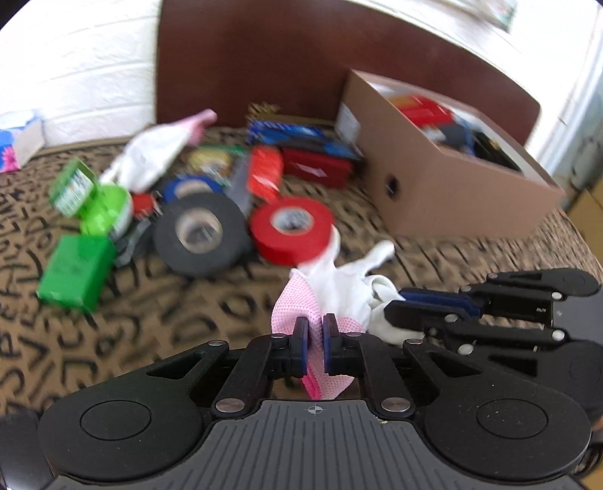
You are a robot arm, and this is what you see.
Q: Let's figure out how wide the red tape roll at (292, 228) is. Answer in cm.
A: 7.4 cm.
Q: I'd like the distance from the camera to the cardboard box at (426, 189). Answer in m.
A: 0.259 m.
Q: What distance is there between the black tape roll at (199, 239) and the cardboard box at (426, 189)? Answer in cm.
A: 21.5 cm.
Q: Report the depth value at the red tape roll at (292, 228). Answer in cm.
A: 24.6 cm.
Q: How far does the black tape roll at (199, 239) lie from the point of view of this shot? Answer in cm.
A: 21.7 cm.
